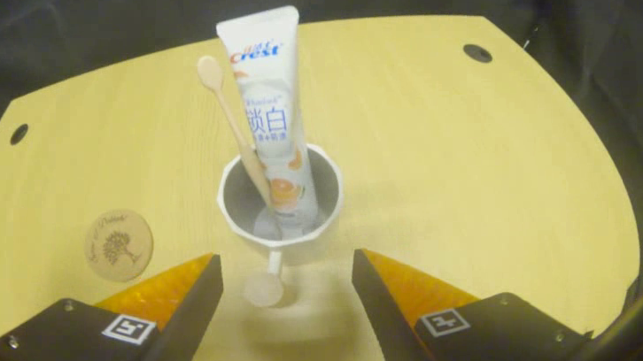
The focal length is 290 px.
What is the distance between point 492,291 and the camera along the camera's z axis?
8.52 inches

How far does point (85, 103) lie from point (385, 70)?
496 mm

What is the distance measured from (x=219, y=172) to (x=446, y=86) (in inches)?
12.66

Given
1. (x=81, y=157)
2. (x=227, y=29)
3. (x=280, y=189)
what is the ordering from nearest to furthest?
1. (x=227, y=29)
2. (x=280, y=189)
3. (x=81, y=157)

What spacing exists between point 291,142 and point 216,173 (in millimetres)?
172

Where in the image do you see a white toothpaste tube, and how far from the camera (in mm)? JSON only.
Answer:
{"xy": [267, 95], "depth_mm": 126}

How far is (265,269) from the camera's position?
0.785ft

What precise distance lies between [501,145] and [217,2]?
0.537 meters

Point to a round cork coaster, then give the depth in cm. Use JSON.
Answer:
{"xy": [119, 244], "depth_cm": 23.4}

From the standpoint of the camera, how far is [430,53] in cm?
38.7

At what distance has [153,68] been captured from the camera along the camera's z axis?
38.5 centimetres

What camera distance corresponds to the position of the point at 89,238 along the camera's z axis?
23.2 centimetres

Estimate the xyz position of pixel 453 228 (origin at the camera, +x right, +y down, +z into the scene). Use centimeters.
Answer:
(12.8, 5.7, 25.1)

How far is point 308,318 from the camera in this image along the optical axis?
0.709 feet

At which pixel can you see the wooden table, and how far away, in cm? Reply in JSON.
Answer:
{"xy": [468, 165], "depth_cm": 28.5}

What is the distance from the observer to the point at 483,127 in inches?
12.21

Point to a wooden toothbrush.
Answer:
(229,112)

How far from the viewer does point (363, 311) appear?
219 mm

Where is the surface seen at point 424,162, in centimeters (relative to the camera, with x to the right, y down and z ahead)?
(11.1, -1.9, 28.9)

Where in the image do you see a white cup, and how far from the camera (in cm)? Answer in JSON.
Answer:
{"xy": [243, 207], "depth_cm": 20.2}

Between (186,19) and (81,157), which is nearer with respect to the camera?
(81,157)

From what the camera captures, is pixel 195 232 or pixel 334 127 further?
pixel 334 127
